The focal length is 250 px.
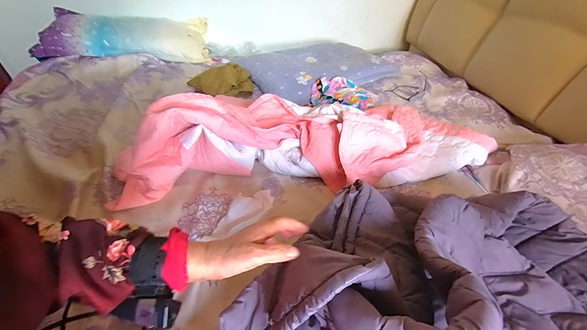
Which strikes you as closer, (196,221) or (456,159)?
(196,221)

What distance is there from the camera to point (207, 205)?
62.5cm

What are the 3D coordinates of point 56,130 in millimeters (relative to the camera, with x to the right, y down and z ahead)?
(-744, -108, 792)

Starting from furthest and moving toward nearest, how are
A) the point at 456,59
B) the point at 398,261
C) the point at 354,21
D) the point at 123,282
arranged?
the point at 354,21, the point at 456,59, the point at 398,261, the point at 123,282

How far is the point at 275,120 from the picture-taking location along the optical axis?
74.8cm

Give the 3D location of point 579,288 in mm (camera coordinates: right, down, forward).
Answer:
(568, 245, 502)

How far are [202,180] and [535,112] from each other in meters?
1.19

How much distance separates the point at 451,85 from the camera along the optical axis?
1178mm

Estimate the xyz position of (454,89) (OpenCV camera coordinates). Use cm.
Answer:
(73.2, -34.4, 114.7)

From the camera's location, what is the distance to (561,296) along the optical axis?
470 millimetres

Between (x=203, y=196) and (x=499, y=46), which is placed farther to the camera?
(x=499, y=46)

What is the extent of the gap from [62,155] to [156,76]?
20.77 inches

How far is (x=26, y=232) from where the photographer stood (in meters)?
0.26

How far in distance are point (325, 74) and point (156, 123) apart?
72.3 cm

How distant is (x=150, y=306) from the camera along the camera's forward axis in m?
0.28

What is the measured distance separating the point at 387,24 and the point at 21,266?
1.88 m

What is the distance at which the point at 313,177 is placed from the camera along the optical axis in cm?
72.3

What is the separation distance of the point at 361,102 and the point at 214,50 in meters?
0.90

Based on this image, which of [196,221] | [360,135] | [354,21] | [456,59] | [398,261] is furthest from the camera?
[354,21]

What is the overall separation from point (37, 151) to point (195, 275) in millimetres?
717

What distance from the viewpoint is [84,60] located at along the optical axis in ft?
3.51

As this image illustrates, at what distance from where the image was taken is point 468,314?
25.5cm

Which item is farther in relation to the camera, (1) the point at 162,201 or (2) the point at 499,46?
(2) the point at 499,46
